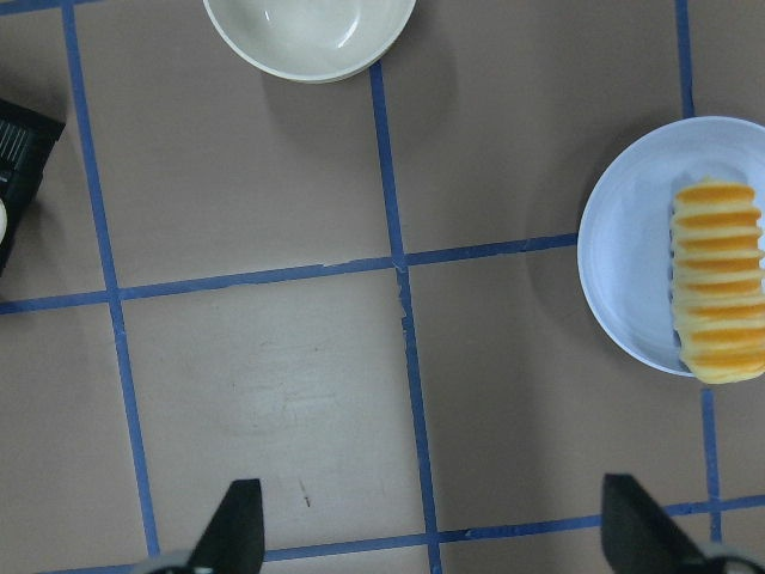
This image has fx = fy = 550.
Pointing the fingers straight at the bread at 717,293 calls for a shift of 9 in right and 1 in up.
